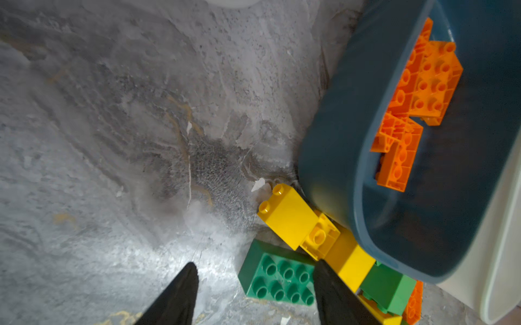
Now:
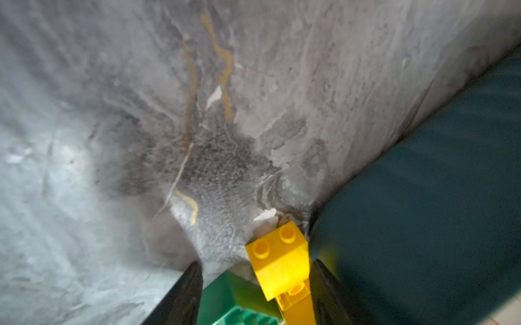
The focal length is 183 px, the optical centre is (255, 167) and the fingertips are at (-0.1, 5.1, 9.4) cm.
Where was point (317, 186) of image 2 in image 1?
[284, 150]
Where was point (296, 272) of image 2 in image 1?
[303, 218]
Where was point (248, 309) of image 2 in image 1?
[278, 256]
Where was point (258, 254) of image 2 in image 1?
[262, 211]
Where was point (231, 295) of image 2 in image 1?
[261, 251]
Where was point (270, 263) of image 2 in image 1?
[272, 212]
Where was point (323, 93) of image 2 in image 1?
[247, 96]
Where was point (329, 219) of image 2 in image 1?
[300, 165]
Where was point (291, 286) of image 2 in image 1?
[309, 233]
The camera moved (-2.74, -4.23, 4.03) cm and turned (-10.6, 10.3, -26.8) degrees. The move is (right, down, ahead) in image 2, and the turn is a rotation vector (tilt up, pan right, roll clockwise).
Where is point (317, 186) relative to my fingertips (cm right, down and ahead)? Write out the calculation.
Match in image 1: (284, 150)
Lens distortion: small
With the camera's turn undone = (284, 150) rotated by (10.6, -10.3, 26.8) degrees = (265, 124)
Parallax in y = 124 - 186 = -62 px
Pixels from centre = 124 - 167 = -43 px
Depth = (focal length * move down - pixels from centre * move ahead) / parallax = (183 * (-4.23) - (-43) * 4.03) / (-62) = (-774.09 - (-173.29)) / (-62) = -600.8 / (-62) = 9.7 cm
Right of the camera = (x - centre x) * depth / focal length = (317 - 255) * 9.7 / 183 = 3.3 cm
Down from the camera = (y - centre y) * depth / focal length = (186 - 167) * 9.7 / 183 = 1.0 cm
Offset = (right, down, depth) - fingertips = (3.3, 1.0, 9.7) - (-0.1, 5.1, 9.4) = (3.4, -4.1, 0.3) cm
Between the fingers? no
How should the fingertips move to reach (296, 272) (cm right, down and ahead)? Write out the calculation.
Match in image 1: (303, 218)
Lens distortion: small
With the camera's turn undone = (303, 218) rotated by (10.6, -10.3, 26.8) degrees = (250, 191)
Parallax in y = 191 - 272 = -81 px
Pixels from centre = 191 - 167 = 24 px
Depth = (focal length * move down - pixels from centre * move ahead) / parallax = (183 * (-4.23) - 24 * 4.03) / (-81) = (-774.09 - 96.72) / (-81) = -870.81 / (-81) = 10.8 cm
Right of the camera ~ 2.5 cm
Down from the camera ~ 5.8 cm
Offset = (right, down, depth) - fingertips = (2.5, 5.8, 10.8) - (-0.1, 5.1, 9.4) = (2.6, 0.7, 1.4) cm
Between the fingers? maybe
